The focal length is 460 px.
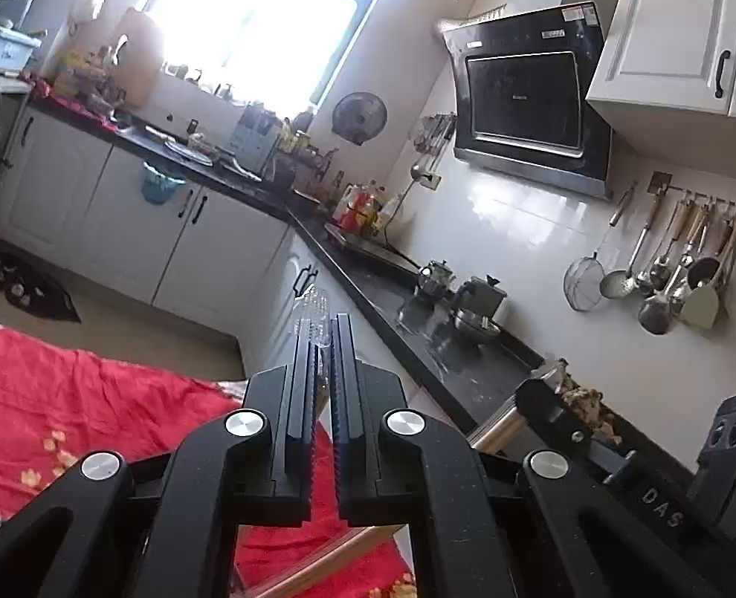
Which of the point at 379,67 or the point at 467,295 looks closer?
the point at 467,295

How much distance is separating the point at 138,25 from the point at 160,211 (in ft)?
3.380

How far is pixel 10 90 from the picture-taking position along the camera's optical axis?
110.4cm

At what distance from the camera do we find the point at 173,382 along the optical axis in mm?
666

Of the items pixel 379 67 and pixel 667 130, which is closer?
pixel 667 130

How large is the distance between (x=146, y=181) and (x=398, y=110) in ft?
4.906

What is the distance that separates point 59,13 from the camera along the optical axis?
140.3cm

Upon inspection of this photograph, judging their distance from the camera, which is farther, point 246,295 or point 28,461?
point 246,295

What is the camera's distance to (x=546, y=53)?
4.100ft

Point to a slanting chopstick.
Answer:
[354,550]

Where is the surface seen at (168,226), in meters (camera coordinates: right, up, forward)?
(-0.823, 0.288, 1.754)

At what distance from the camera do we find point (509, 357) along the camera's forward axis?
1324mm

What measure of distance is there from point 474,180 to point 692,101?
1.191 meters

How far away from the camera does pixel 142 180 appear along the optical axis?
1632 millimetres

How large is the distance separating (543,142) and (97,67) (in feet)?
6.407

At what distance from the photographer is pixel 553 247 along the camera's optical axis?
4.725 feet

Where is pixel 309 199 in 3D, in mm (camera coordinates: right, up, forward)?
(-285, 489, 2207)

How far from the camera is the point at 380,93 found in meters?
2.396
